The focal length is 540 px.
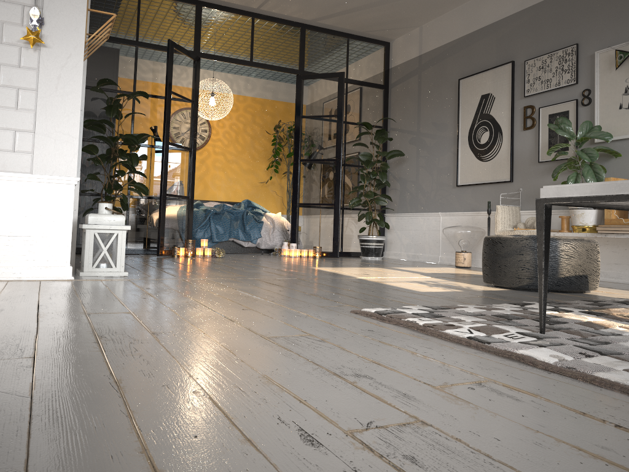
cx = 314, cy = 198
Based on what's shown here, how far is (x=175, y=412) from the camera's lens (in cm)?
97

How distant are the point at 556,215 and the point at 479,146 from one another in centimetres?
124

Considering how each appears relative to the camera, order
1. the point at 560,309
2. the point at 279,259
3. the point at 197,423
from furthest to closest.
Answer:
the point at 279,259 > the point at 560,309 > the point at 197,423

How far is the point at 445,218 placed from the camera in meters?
6.34

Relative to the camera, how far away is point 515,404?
109cm

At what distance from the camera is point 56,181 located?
314 centimetres

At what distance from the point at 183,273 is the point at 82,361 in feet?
8.42

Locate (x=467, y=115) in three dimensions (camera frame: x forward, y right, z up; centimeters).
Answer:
(607, 171, 93)

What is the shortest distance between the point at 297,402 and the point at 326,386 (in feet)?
0.40

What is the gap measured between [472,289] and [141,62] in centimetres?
451

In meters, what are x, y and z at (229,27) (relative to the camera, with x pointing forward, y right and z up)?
(6.58, -1.03, 2.07)

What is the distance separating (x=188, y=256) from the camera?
228 inches

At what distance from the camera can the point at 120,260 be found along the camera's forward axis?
3.49 metres

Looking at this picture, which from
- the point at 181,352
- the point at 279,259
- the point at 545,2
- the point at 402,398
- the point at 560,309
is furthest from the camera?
the point at 279,259

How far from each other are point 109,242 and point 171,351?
7.30 ft

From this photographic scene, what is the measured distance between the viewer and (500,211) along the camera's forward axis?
5188mm

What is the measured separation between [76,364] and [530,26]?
17.5 feet

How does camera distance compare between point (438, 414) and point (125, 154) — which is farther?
point (125, 154)

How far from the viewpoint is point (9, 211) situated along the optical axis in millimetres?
3041

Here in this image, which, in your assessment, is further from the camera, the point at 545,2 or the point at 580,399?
the point at 545,2

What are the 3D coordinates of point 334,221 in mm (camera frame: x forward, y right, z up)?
(6670, 245, -279)

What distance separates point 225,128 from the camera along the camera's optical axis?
30.4 ft

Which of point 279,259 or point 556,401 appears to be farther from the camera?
point 279,259
